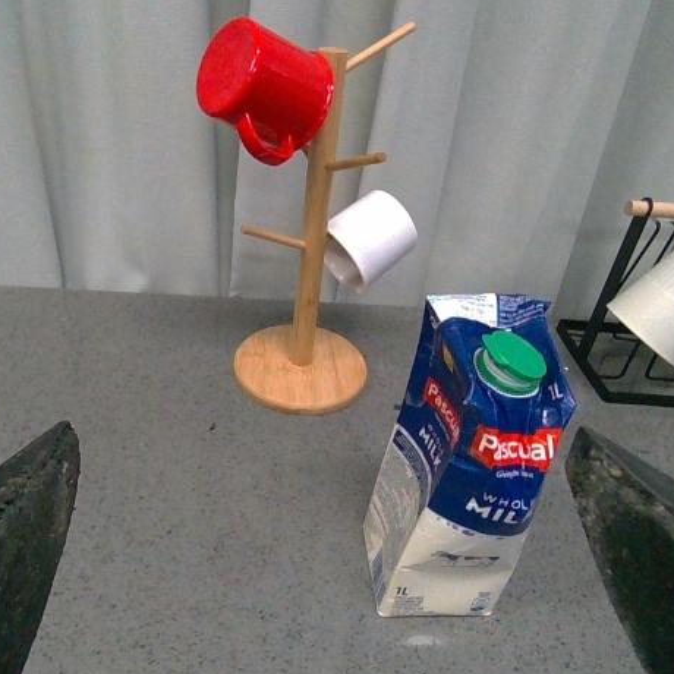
> Which is closest to the pincers, the wooden mug tree or the red mug at (265,87)?
The red mug.
> If we only count the gripper's forward direction, how far is the milk from the fingertips?
0.136 m.
> Please give the horizontal and the vertical move that line up the jaws with the milk.
Right 0.089 m, down 0.120 m.
> How far is the white mug at (371,241) from the end of the gripper fingers?
0.412 m.
